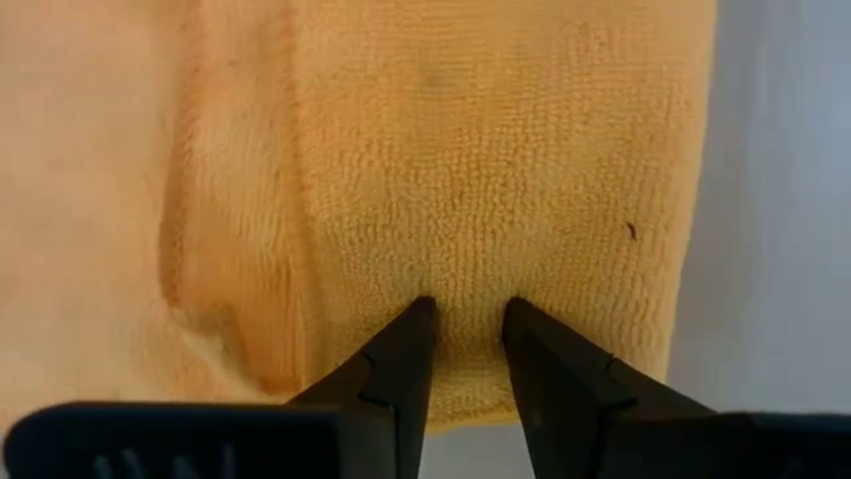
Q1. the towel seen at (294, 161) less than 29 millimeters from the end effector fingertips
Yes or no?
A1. No.

